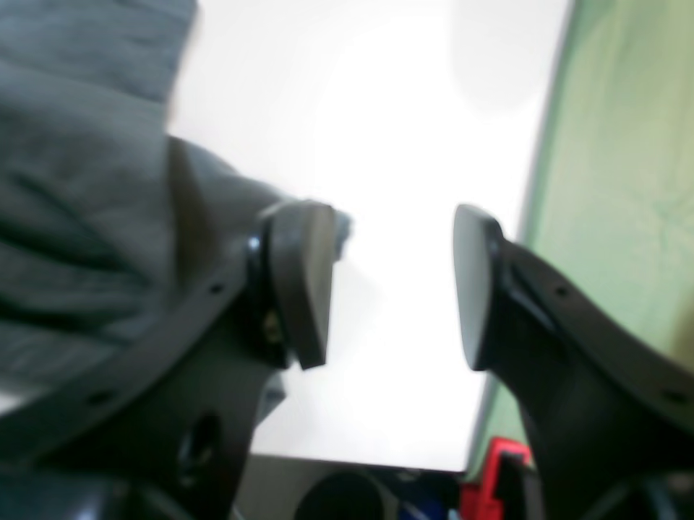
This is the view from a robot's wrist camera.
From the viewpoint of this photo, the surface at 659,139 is 31 centimetres away.
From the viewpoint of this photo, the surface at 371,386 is 22 centimetres away.
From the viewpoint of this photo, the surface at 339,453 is 21 centimetres away.
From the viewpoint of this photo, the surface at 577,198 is 27 centimetres away.
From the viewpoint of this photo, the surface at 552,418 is 7 centimetres away.
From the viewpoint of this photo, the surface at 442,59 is 24 centimetres away.
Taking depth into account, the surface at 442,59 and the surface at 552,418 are 23 centimetres apart.
